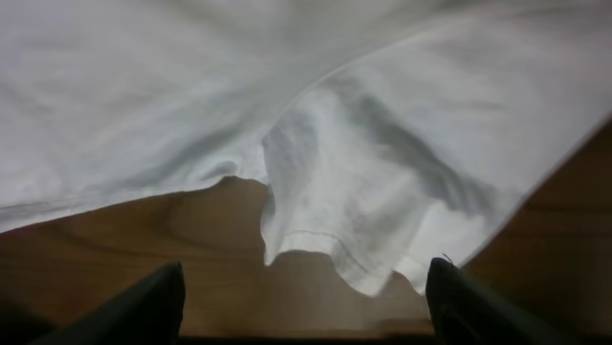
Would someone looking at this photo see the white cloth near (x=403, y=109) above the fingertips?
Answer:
yes
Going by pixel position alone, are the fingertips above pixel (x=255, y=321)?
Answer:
yes
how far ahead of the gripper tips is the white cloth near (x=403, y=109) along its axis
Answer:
9.0 cm
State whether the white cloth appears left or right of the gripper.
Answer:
right
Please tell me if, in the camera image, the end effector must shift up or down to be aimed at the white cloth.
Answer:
up
